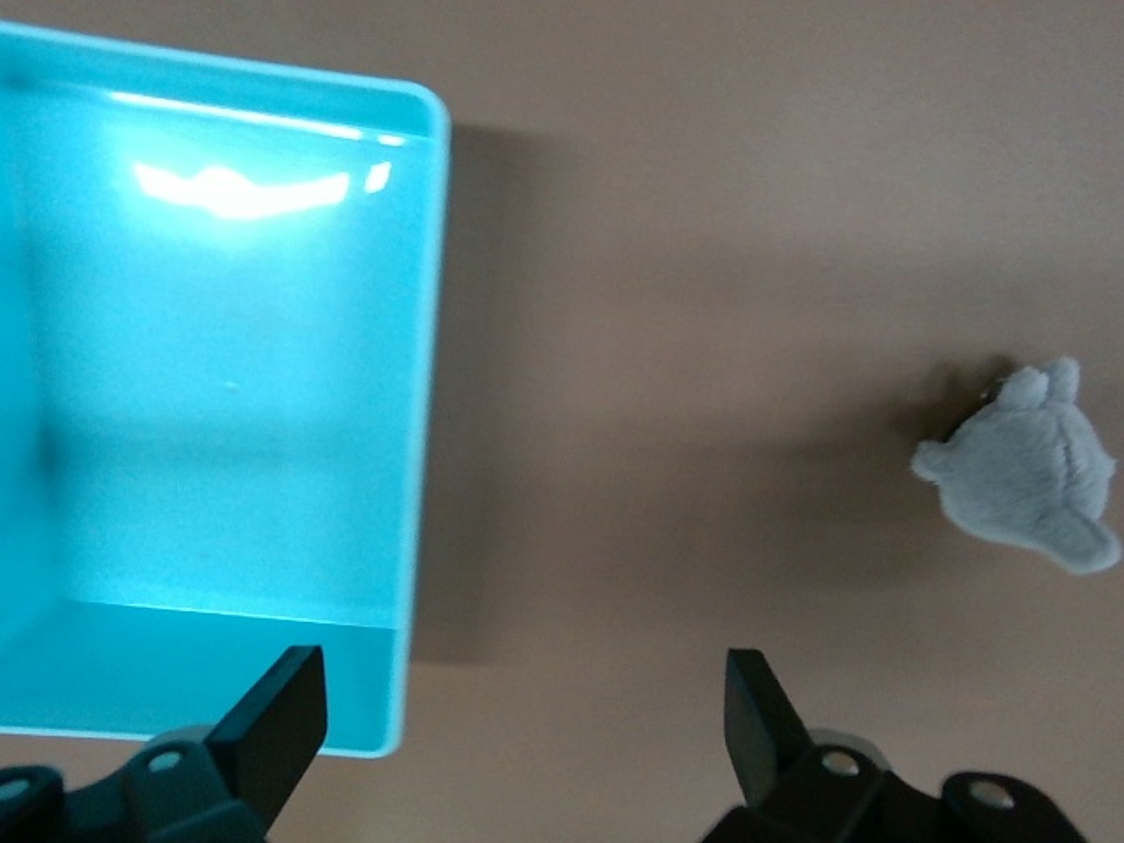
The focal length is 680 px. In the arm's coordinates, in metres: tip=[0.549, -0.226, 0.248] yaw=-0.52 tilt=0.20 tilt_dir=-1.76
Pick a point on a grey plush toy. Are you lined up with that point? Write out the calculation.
Grey plush toy: at (1021, 475)
Going straight down, the gripper lands at: (521, 419)
Offset right in the image ≈ 0.279 m
Offset up in the image ≈ -0.031 m
Image right, in the arm's axes = (cos(yaw), sin(yaw)) = (cos(-0.52), sin(-0.52)) = (0.868, -0.497)
Image up, in the arm's axes = (-sin(yaw), cos(yaw)) = (0.497, 0.868)
Move = offset right * image right + offset up * image up = 0.279 * (0.868, -0.497) + (-0.031) * (0.497, 0.868) = (0.227, -0.166) m
Target = tip + move = (0.549, -0.226) + (0.227, -0.166) = (0.776, -0.392) m
Length of the move = sqrt(0.227^2 + (-0.166)^2) = 0.281 m
Lined up (within 0.02 m)? 0.281 >= 0.02, so no
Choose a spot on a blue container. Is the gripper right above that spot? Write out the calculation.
Blue container: at (220, 223)
Going straight down, the gripper lands at: (521, 419)
Offset right in the image ≈ -0.157 m
Offset up in the image ≈ 0.115 m
Image right, in the arm's axes = (cos(yaw), sin(yaw)) = (cos(-0.52), sin(-0.52)) = (0.868, -0.497)
Image up, in the arm's axes = (-sin(yaw), cos(yaw)) = (0.497, 0.868)
Move = offset right * image right + offset up * image up = -0.157 * (0.868, -0.497) + 0.115 * (0.497, 0.868) = (-0.079, 0.178) m
Target = tip + move = (0.549, -0.226) + (-0.079, 0.178) = (0.470, -0.048) m
Length of the move = sqrt((-0.079)^2 + 0.178^2) = 0.195 m
Lined up (within 0.02 m)? 0.195 >= 0.02, so no
